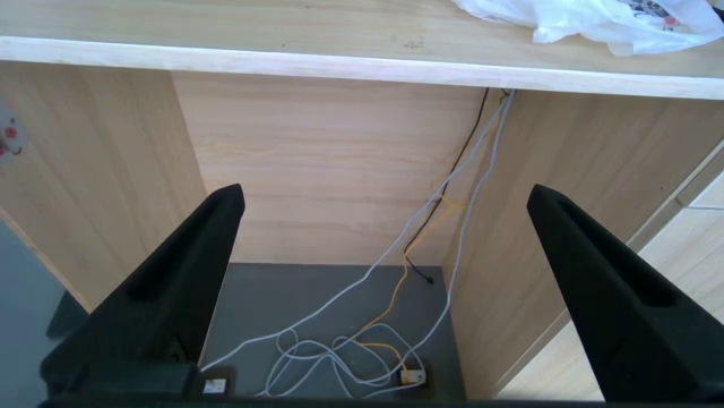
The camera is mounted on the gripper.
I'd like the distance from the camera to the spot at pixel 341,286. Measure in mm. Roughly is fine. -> 1260 millimeters
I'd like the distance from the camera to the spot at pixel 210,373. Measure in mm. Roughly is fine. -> 1071 millimeters
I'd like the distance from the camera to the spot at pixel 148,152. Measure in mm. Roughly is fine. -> 740 millimeters
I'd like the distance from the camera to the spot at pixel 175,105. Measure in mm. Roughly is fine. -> 843 millimeters
